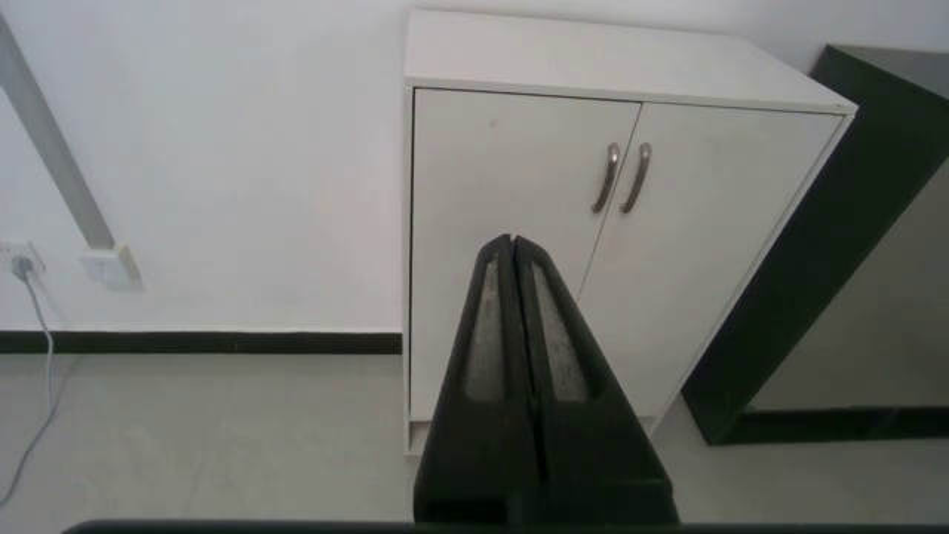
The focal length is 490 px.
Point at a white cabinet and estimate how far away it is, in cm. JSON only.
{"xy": [623, 89], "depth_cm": 49.6}
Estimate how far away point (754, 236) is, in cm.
65.2
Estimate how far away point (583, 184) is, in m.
0.565
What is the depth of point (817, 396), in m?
0.956
